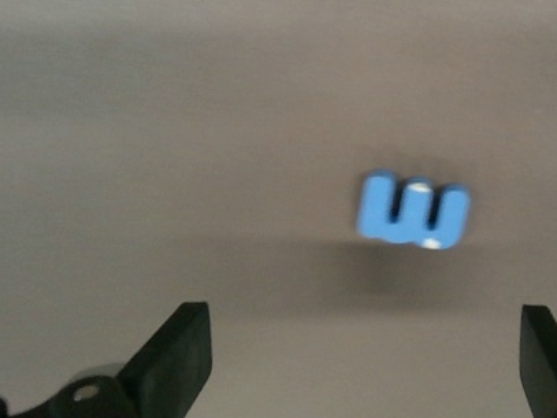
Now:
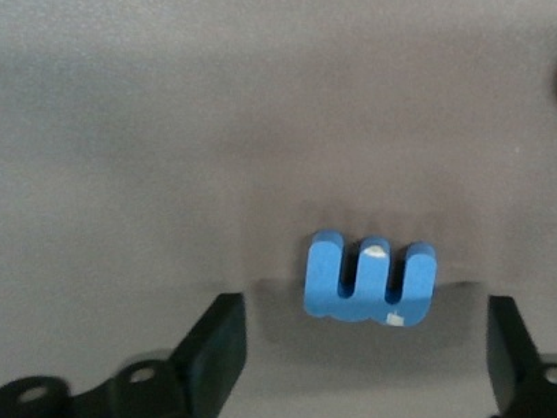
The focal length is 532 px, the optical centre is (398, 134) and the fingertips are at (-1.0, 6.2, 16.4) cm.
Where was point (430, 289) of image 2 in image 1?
[461, 221]
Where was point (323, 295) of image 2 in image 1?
[373, 221]
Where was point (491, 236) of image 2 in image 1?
[513, 181]
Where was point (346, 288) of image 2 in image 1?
[393, 216]
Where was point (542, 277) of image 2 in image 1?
[556, 217]
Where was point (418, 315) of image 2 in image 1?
[451, 241]
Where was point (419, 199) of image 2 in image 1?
[455, 148]
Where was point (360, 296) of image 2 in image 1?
[404, 223]
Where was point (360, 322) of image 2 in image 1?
[402, 244]
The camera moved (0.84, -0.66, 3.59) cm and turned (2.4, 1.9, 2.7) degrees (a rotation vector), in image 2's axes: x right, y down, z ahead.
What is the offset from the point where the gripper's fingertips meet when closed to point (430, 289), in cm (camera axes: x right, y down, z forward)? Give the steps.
Same point in image 1: (461, 221)
Lens distortion: small
With the camera's turn undone = (461, 221) rotated by (-2.4, -1.9, -2.7) degrees = (448, 241)
Parallax in y = 241 - 289 = -48 px
Pixels from centre = 241 - 134 = 107 px
Depth = (focal length * move down - pixels from centre * move ahead) / parallax = (532 * (-0.66) - 107 * 3.59) / (-48) = (-351.12 - 384.13) / (-48) = -735.25 / (-48) = 15.3 cm
Right of the camera = (x - centre x) * depth / focal length = (430 - 398) * 15.3 / 532 = 0.9 cm
Down from the camera = (y - centre y) * depth / focal length = (289 - 134) * 15.3 / 532 = 4.5 cm
From the fingertips = (right, down, depth) - fingertips = (0.9, 4.5, 15.3) - (-1.0, 6.2, 16.4) = (1.9, -1.7, -1.1) cm
Between the fingers? no
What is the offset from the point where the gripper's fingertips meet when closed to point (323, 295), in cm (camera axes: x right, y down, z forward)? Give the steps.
Same point in image 1: (373, 221)
Lens distortion: small
With the camera's turn undone = (373, 221) rotated by (-2.4, -1.9, -2.7) degrees = (360, 246)
Parallax in y = 246 - 295 = -49 px
Pixels from centre = 246 - 134 = 112 px
Depth = (focal length * move down - pixels from centre * move ahead) / parallax = (532 * (-0.66) - 112 * 3.59) / (-49) = (-351.12 - 402.08) / (-49) = -753.2 / (-49) = 15.4 cm
Right of the camera = (x - centre x) * depth / focal length = (323 - 398) * 15.4 / 532 = -2.2 cm
Down from the camera = (y - centre y) * depth / focal length = (295 - 134) * 15.4 / 532 = 4.7 cm
From the fingertips = (right, down, depth) - fingertips = (-2.2, 4.7, 15.4) - (-1.0, 6.2, 16.4) = (-1.2, -1.5, -1.0) cm
Between the fingers? maybe
